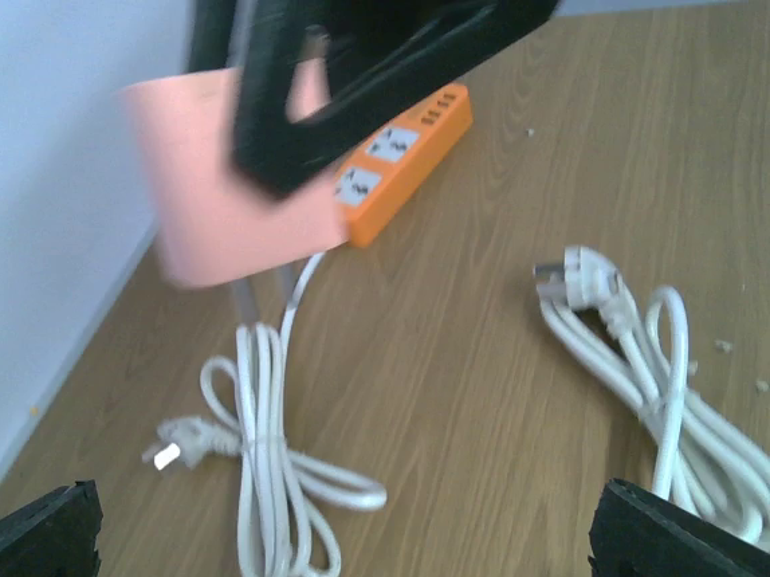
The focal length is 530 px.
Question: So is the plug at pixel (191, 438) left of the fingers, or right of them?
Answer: left

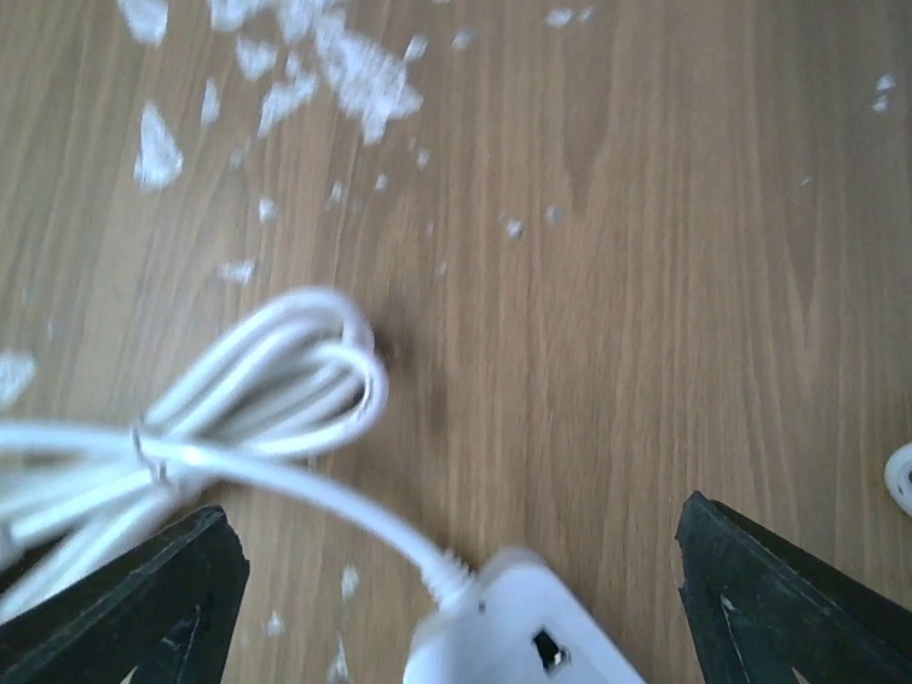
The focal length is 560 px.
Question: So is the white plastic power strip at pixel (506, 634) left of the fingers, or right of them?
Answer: right

